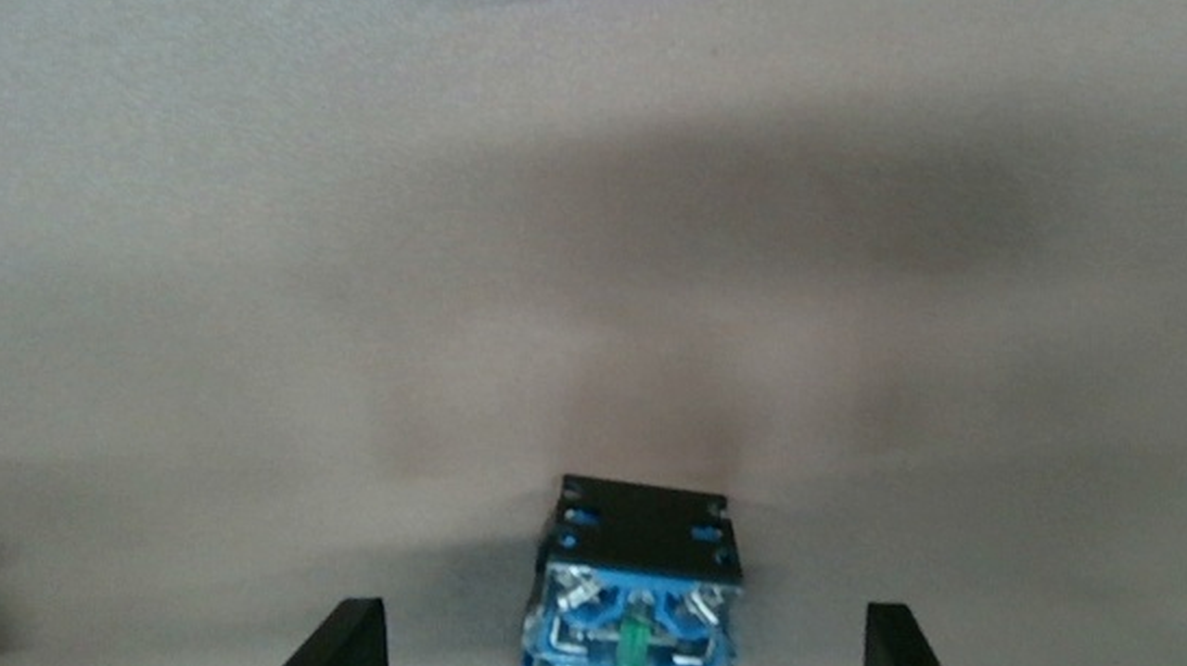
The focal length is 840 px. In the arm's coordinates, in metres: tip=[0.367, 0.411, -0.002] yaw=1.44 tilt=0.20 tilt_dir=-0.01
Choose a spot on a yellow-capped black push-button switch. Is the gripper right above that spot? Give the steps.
Yellow-capped black push-button switch: at (630, 664)
Where the gripper would land: (635, 625)
Error right in the image ≈ 0.000 m
Error up in the image ≈ 0.010 m (measured parallel to the ground, though from here the point appears below the landing spot)
Image right, in the arm's axes = (cos(yaw), sin(yaw)) = (cos(1.44), sin(1.44)) = (0.130, 0.991)
Image up, in the arm's axes = (-sin(yaw), cos(yaw)) = (-0.991, 0.130)
Move = error right * image right + error up * image up = 0.000 * (0.130, 0.991) + 0.010 * (-0.991, 0.130) = (-0.010, 0.001) m
New position = tip + move = (0.367, 0.411) + (-0.010, 0.001) = (0.357, 0.412) m
Length of the move = sqrt((-0.010)^2 + 0.001^2) = 0.010 m
Lined up (within 0.02 m)? 0.010 < 0.02, so yes
